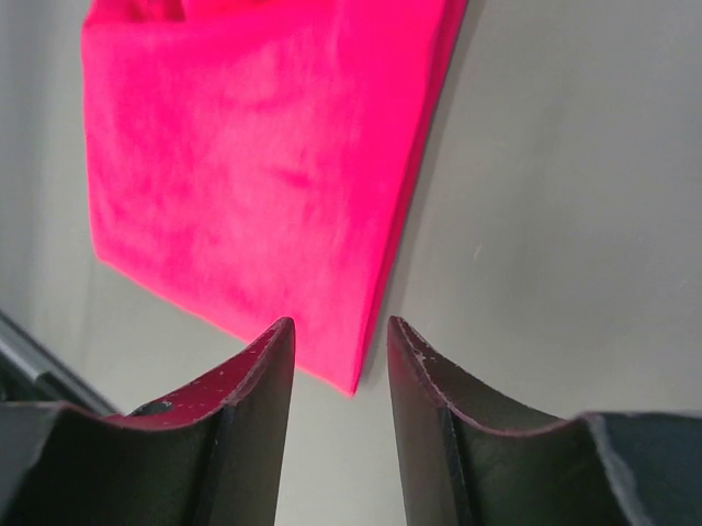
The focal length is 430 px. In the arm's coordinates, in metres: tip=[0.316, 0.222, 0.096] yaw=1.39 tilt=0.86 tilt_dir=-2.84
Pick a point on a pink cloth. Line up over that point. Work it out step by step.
Pink cloth: at (257, 130)
Where the gripper would land: (418, 286)
Gap right in the picture ≈ -0.088 m
Gap up in the picture ≈ 0.081 m
Picture right, in the arm's axes = (cos(yaw), sin(yaw)) = (cos(1.39), sin(1.39)) = (0.180, 0.984)
Picture up, in the arm's axes = (-sin(yaw), cos(yaw)) = (-0.984, 0.180)
Move = gap right × picture right + gap up × picture up = -0.088 × (0.180, 0.984) + 0.081 × (-0.984, 0.180) = (-0.096, -0.072) m
New position = tip + move = (0.316, 0.222) + (-0.096, -0.072) = (0.220, 0.150) m
Distance to move = √((-0.096)² + (-0.072)²) = 0.120 m
Lined up already (within 0.02 m)? 0.120 ≥ 0.02, so no
